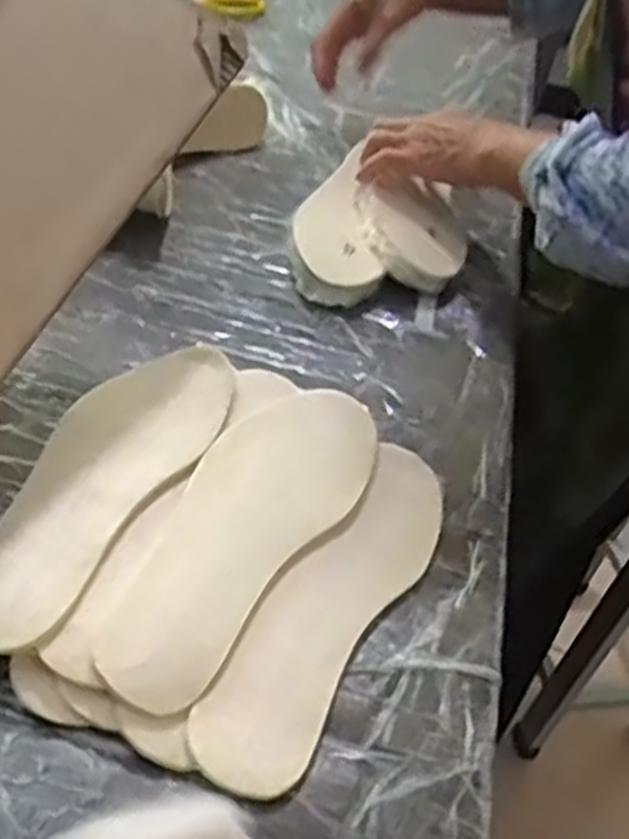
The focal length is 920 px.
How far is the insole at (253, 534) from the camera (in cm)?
53.1
